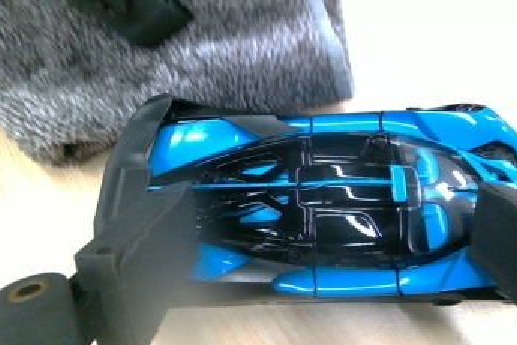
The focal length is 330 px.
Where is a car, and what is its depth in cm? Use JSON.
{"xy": [336, 192], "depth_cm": 9.4}
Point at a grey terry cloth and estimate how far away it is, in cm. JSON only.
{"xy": [257, 56], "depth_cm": 11.6}
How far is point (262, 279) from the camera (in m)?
0.094
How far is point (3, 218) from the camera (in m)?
0.132
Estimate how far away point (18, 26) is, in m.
0.109
